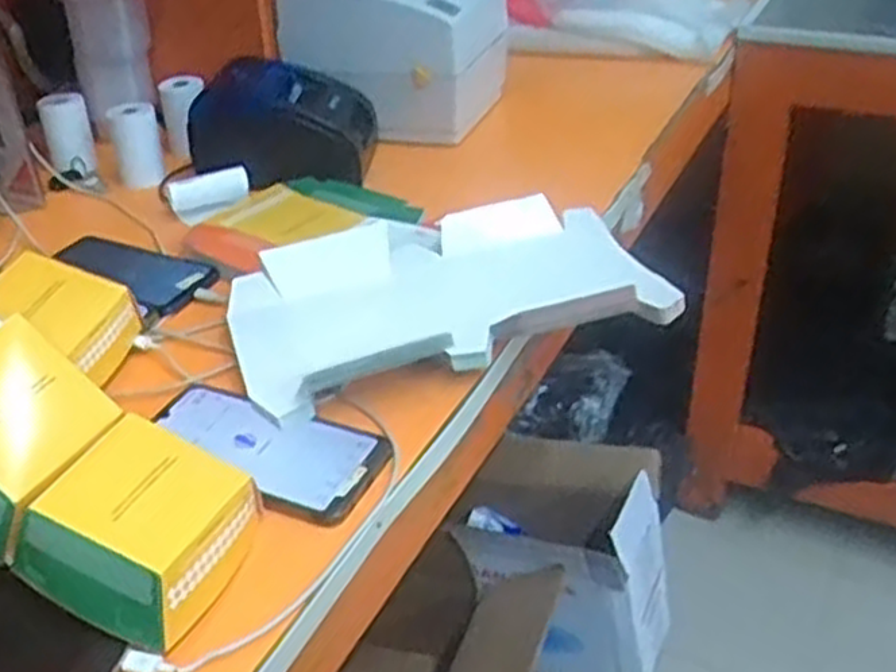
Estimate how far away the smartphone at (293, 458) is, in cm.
62.8
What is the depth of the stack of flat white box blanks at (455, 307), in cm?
71.7
